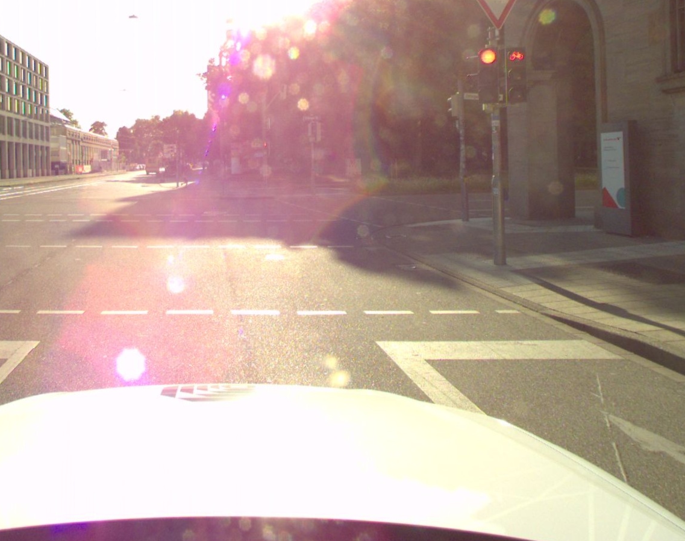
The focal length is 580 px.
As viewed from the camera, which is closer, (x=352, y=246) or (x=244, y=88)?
(x=352, y=246)

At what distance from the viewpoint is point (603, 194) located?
11.9 meters

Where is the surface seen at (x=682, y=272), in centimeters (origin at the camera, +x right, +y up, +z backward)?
(398, 8, -851)

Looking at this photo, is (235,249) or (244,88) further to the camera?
(244,88)

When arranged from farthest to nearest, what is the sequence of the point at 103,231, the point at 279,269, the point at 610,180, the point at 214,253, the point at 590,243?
the point at 103,231 > the point at 610,180 > the point at 590,243 > the point at 214,253 > the point at 279,269

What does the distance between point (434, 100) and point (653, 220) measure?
35153mm

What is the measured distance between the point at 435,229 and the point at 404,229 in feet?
2.48

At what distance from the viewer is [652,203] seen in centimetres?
1133

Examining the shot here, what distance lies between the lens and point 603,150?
11.7m

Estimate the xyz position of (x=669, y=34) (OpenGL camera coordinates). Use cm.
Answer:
(504, 378, -1034)

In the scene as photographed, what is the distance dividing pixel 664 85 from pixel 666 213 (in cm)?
204

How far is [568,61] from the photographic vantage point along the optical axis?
1476 cm

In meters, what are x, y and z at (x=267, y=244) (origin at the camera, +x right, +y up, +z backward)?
(-1.53, 0.49, -11.60)

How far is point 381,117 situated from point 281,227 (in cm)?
3289

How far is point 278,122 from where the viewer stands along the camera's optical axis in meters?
43.9

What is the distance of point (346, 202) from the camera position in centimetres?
2239

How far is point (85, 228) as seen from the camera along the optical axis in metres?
13.6

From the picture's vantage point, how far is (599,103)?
39.8ft

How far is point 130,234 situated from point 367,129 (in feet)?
110

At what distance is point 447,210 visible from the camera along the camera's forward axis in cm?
1917

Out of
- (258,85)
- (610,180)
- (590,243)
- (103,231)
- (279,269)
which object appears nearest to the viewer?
(279,269)

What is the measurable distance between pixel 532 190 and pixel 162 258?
30.1ft

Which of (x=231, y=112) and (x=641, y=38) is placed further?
(x=231, y=112)
